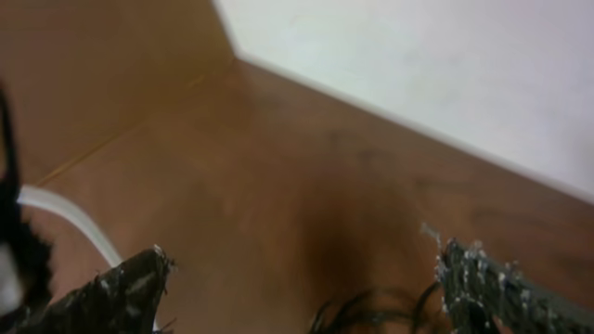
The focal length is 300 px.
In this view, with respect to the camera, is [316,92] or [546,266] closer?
[546,266]

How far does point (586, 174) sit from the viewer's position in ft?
1.254

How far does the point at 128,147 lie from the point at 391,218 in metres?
0.681

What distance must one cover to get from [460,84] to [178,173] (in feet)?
1.843

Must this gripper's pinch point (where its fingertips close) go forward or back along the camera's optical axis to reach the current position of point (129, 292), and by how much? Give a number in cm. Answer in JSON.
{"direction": "back", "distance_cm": 2.2}

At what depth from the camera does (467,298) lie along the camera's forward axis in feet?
0.249

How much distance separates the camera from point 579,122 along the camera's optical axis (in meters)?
0.351

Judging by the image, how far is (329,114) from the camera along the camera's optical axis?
0.652 m

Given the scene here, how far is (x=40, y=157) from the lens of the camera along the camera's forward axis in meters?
0.760

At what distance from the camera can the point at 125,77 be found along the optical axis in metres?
0.796

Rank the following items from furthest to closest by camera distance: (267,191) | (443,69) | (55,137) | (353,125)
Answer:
(55,137) → (353,125) → (267,191) → (443,69)

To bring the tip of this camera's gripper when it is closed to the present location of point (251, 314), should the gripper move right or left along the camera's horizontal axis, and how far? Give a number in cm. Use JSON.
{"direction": "left", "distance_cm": 5.9}

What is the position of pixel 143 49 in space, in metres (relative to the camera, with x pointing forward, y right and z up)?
(0.791, -0.399, 0.307)

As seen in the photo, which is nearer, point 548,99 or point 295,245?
point 548,99

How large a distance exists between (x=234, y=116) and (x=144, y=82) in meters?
0.301

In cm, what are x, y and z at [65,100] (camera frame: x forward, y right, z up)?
(73.8, -56.7, 16.1)

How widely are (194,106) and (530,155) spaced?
2.466 ft

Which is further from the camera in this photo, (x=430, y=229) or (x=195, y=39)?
(x=195, y=39)

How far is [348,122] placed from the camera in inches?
24.41

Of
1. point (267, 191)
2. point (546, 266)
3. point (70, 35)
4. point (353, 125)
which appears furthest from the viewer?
point (70, 35)

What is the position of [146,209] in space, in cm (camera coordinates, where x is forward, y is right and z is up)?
(61.6, -30.4, -9.0)

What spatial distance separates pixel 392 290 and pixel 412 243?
0.242ft

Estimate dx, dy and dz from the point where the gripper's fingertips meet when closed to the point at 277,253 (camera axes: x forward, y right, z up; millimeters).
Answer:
(373, -25, -102)

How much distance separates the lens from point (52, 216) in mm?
684

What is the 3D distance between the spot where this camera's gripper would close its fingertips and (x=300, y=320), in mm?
345

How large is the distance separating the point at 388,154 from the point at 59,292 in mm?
638

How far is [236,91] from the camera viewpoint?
2.693ft
